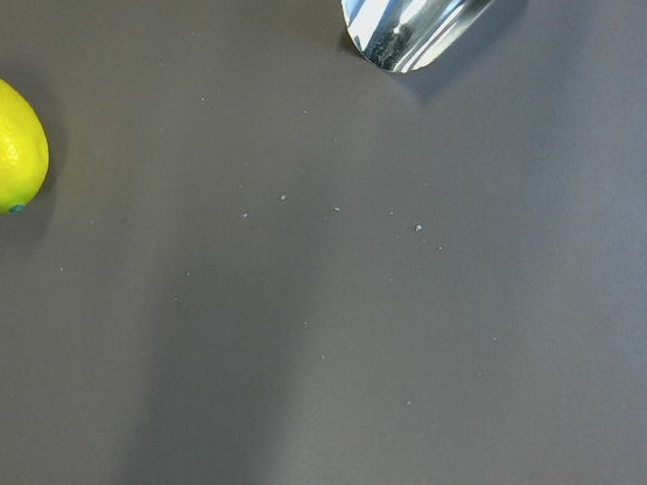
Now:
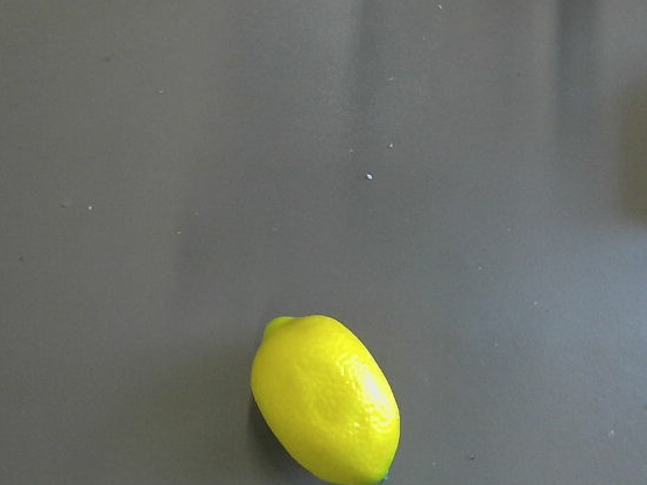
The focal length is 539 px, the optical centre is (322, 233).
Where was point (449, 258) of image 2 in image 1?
[136, 52]
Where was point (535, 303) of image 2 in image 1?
[202, 99]
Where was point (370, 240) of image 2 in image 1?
[72, 31]
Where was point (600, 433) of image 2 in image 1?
[235, 214]
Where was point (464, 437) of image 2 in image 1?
[120, 203]
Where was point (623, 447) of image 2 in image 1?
[252, 228]
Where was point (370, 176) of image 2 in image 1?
out of view
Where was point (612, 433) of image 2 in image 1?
[245, 215]
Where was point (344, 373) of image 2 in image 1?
out of view
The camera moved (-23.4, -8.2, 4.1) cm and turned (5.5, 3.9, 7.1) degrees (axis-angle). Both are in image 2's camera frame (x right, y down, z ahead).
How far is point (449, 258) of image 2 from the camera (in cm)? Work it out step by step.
In image 1: (136, 52)
Lens distortion: small
Corrected for the turn = (136, 52) rotated by (-5.5, -3.9, -7.1) degrees = (81, 130)
Disparity in x = 81 − 449 = -368 px
Pixels from centre = 81 − 322 = -241 px
Depth = (focal length × move right − pixels from centre × move ahead) / disparity = (539 × (-23.4) − (-241) × 4.1) / (-368) = (-12612.6 − (-988.1)) / (-368) = -11624.5 / (-368) = 31.6 cm
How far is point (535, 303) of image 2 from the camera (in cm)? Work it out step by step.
In image 1: (202, 99)
Lens distortion: small
Corrected for the turn = (202, 99) rotated by (-5.5, -3.9, -7.1) degrees = (153, 169)
Disparity in x = 153 − 535 = -382 px
Pixels from centre = 153 − 322 = -169 px
Depth = (focal length × move right − pixels from centre × move ahead) / disparity = (539 × (-23.4) − (-169) × 4.1) / (-382) = (-12612.6 − (-692.9)) / (-382) = -11919.7 / (-382) = 31.2 cm
